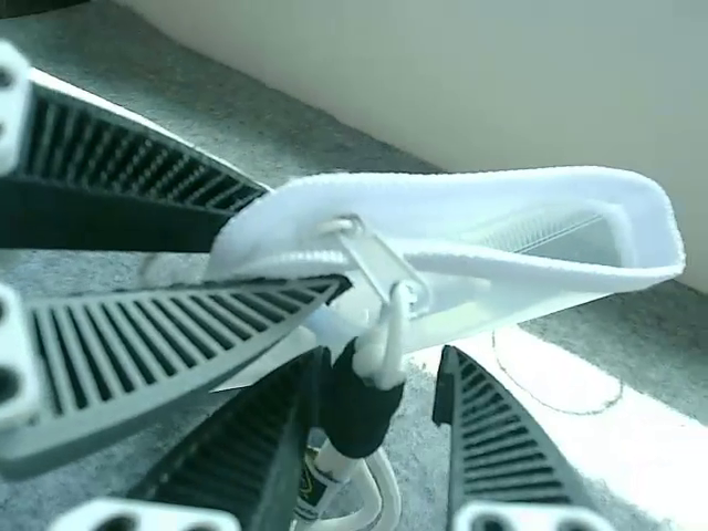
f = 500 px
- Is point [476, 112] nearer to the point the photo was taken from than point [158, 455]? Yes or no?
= no
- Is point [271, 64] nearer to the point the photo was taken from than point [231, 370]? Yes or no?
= no
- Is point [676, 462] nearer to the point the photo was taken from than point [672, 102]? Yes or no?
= yes
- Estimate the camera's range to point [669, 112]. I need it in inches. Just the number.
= 14.6
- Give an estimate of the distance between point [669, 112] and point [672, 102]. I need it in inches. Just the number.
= 0.3
